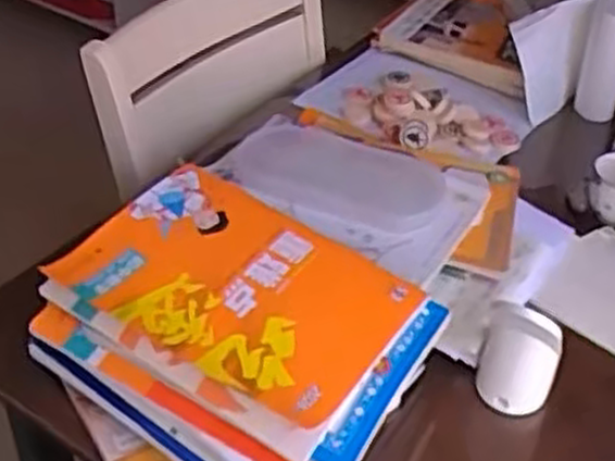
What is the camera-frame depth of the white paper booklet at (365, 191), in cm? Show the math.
Opposite edges: (252, 132), (462, 238)
Physical span across the line of sight ≈ 25.4 cm
Span in pixels = √((462 − 252)² + (238 − 132)²) = 235 px
Focal length ≈ 850 px
Depth = focal length × physical span ÷ span in pixels = 850 × 25.4 ÷ 235 = 91.9 cm
